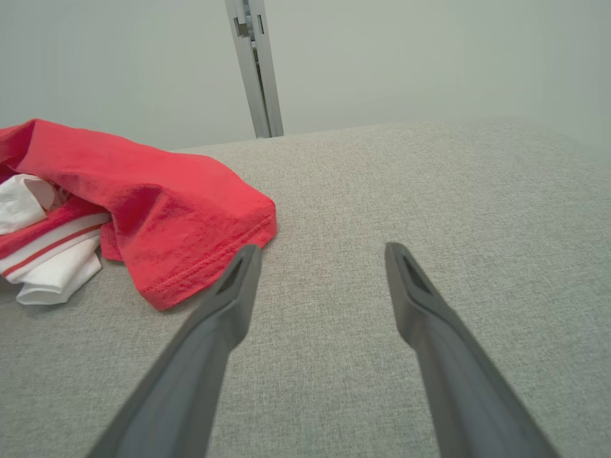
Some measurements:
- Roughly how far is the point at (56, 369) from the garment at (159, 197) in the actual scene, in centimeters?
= 12
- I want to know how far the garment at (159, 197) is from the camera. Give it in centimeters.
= 21
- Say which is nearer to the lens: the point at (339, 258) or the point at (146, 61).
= point at (339, 258)
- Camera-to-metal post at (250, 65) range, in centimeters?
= 71
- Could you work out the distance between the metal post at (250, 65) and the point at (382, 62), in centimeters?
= 30
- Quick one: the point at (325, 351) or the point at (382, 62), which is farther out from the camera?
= point at (382, 62)
